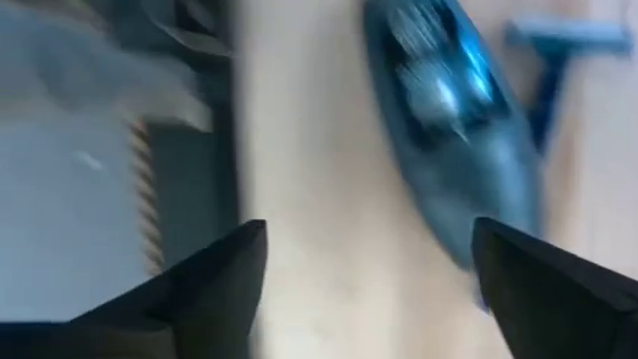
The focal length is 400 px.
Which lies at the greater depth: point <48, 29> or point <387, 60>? point <48, 29>
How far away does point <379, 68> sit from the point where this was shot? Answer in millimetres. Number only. 139
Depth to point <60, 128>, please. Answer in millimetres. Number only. 222
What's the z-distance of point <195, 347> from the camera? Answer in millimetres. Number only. 66
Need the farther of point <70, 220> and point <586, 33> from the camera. point <70, 220>
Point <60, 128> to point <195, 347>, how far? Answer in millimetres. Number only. 204
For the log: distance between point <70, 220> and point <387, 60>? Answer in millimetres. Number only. 201
